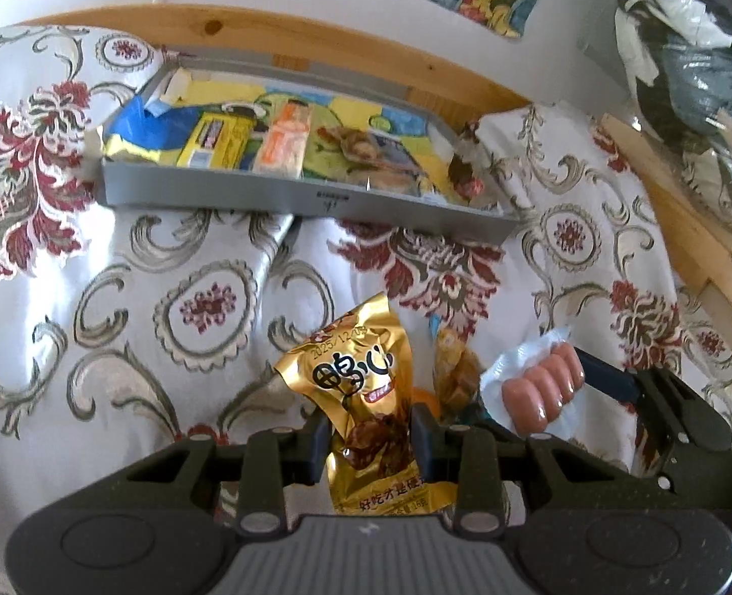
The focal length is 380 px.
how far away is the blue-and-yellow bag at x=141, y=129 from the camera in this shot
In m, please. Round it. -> around 0.25 m
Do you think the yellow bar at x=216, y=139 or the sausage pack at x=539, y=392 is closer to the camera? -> the sausage pack
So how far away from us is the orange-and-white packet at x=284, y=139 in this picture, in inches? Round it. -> around 11 in
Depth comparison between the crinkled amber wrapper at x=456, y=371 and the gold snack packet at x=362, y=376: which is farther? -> the crinkled amber wrapper
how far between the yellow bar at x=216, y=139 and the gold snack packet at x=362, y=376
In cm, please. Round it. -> around 25 cm
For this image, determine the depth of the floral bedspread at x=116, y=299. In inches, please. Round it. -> around 8 in
